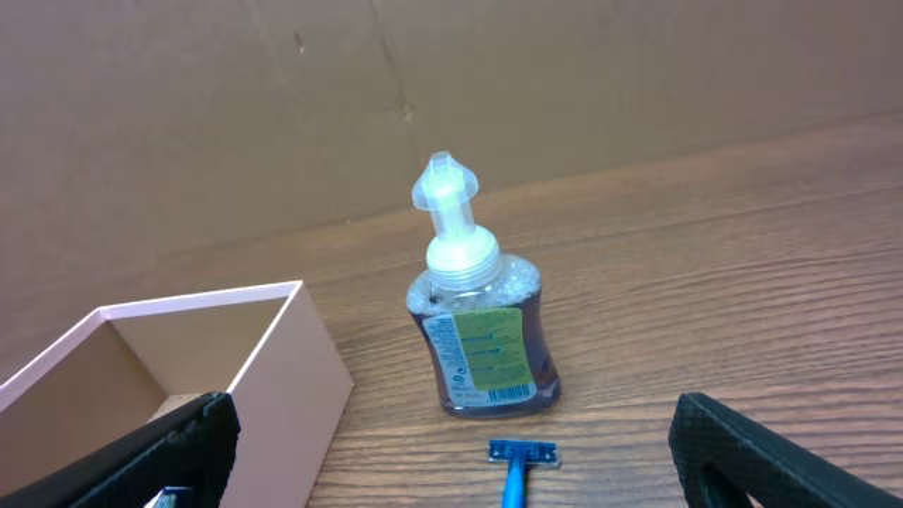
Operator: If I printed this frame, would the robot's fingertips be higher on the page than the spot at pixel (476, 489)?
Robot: Yes.
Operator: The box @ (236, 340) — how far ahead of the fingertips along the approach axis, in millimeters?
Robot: About 222 mm.
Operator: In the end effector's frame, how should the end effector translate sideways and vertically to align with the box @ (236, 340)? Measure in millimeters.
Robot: 166 mm left, 139 mm down.
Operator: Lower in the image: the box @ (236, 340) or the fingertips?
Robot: The fingertips.
